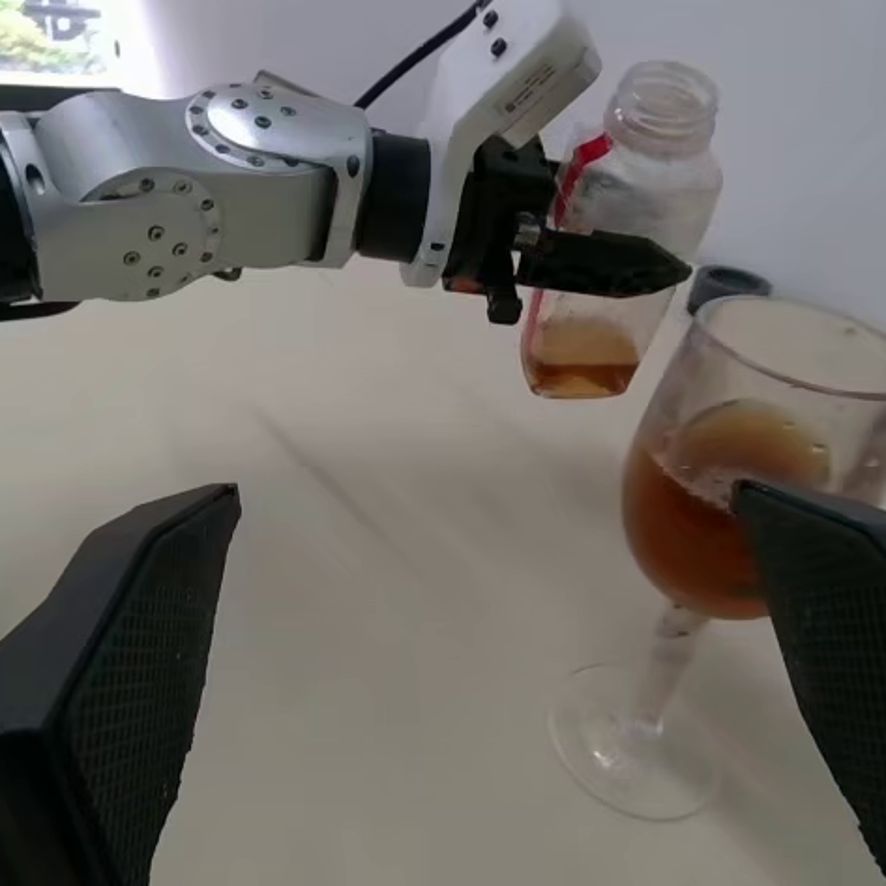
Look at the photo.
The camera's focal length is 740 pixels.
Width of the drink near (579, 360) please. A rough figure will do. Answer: about 5 centimetres
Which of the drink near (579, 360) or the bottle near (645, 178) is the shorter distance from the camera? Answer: the bottle
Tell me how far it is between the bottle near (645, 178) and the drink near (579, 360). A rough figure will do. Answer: about 9 centimetres
